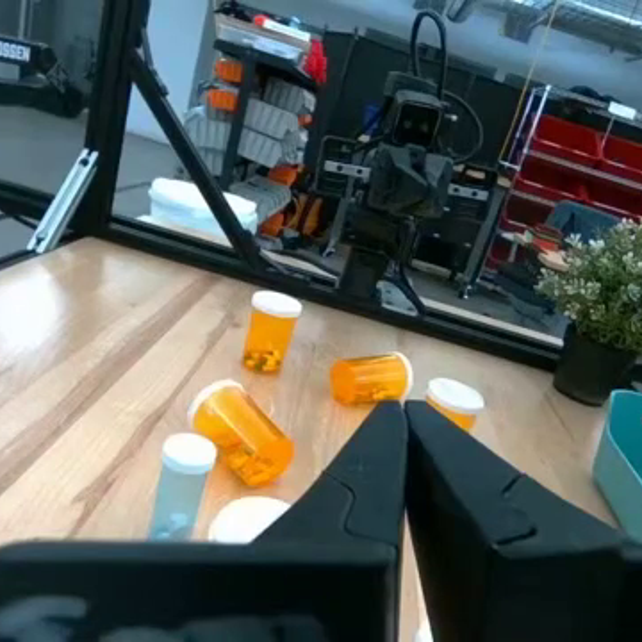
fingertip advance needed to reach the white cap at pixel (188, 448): 15.4 centimetres
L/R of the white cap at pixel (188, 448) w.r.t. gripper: left
